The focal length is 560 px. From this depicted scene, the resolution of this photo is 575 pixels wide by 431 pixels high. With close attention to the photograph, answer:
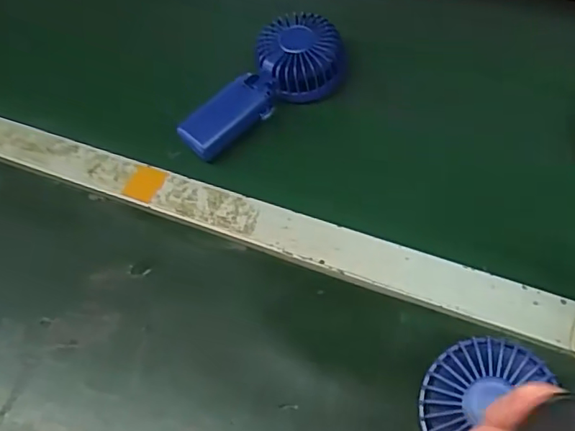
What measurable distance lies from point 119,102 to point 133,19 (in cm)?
18.3

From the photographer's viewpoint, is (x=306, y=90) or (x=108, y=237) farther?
(x=306, y=90)

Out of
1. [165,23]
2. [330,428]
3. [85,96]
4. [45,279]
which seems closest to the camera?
[330,428]

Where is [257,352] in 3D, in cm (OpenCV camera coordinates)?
(-2.1, 10.3, 42.8)

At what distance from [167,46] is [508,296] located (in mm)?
1054

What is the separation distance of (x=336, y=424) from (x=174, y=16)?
1.115 m

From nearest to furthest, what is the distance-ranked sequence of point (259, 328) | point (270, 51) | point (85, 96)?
point (259, 328) < point (270, 51) < point (85, 96)

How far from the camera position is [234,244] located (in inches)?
18.62

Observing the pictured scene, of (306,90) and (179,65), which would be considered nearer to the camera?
(306,90)

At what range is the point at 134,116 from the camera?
1227 mm

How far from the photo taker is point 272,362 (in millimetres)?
422

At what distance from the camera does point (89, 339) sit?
45.7cm

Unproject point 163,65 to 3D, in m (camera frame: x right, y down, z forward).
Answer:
(-0.270, -0.328, 1.266)

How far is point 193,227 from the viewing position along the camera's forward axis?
1.592ft

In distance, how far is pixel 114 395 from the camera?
1.405 ft

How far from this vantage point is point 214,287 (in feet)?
1.503

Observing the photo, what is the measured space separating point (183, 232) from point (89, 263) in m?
0.080

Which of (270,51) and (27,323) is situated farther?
(270,51)

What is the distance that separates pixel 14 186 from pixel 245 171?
0.675 feet

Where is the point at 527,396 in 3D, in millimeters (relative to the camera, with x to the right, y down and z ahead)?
(94, 71, 214)

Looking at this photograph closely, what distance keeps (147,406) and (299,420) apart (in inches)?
4.36

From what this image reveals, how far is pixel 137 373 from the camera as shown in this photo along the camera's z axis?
436mm

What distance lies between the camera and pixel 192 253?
0.474 metres
